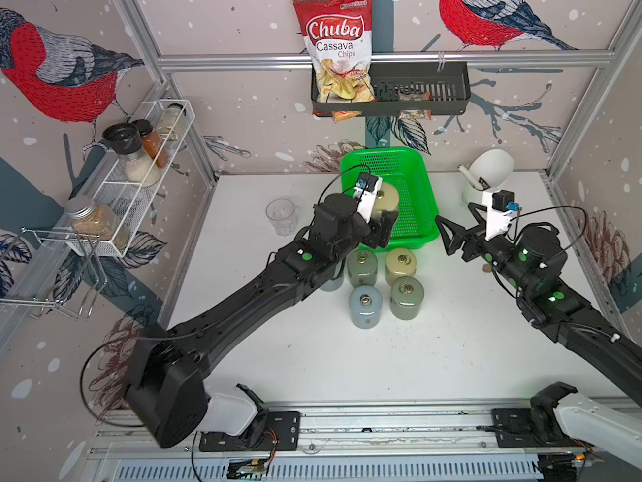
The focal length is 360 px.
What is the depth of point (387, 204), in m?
0.75
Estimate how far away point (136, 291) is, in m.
0.88
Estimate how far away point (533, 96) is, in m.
1.08
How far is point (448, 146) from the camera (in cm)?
121.6
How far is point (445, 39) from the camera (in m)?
0.95
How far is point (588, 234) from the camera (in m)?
1.10
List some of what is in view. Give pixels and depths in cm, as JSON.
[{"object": "white spoon in holder", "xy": [461, 167], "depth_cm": 104.0}, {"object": "orange spice bottle", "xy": [152, 143], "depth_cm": 76.6}, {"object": "small snack packet in basket", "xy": [413, 113], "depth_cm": 90.5}, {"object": "white wire spice rack", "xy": [121, 195], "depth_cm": 76.1}, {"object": "pale spice jar", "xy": [172, 120], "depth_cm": 86.1}, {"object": "black lid spice jar", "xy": [125, 138], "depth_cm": 69.4}]
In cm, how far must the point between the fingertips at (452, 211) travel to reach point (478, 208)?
5.6
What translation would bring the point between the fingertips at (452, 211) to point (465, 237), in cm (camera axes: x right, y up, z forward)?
0.3, -4.5, -8.6
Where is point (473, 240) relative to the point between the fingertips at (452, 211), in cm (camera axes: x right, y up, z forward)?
1.5, -4.9, -9.6
